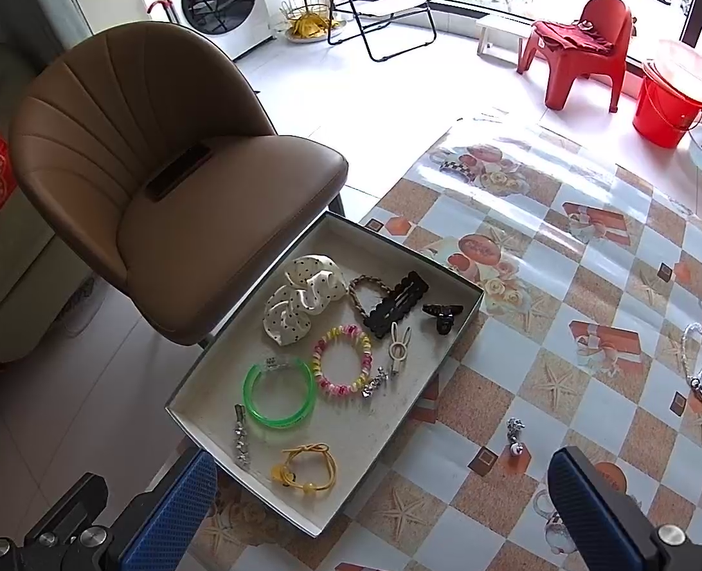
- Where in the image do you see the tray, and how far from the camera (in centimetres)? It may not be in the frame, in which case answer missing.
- (432, 361), 38.8cm
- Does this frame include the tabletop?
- Yes
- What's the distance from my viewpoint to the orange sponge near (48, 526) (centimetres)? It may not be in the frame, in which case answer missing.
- missing
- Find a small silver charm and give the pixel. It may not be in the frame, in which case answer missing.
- (515, 436)
